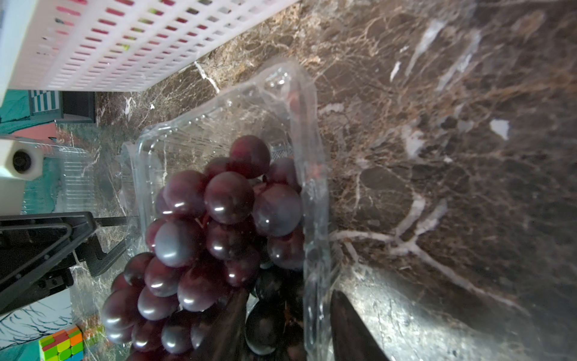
1. Self-check: in my camera frame, up or down to aim at the white basket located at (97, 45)?
A. up
B. down
A. up
2. Self-check: in my camera frame, up or down to aim at the container located at (189, 147)?
A. down
B. up
B. up
3. In the approach direction, what's the distance between the fingertips and the container located at (189, 147)?
A. 9 centimeters
B. 19 centimeters
C. 13 centimeters
C. 13 centimeters
4. Along the direction of approach, how far does the white basket lie ahead of the tips?
A. 8 centimeters
B. 11 centimeters
A. 8 centimeters
5. How should I move, left or right, to get my gripper in line with the container located at (189, 147)?
A. right
B. left
B. left
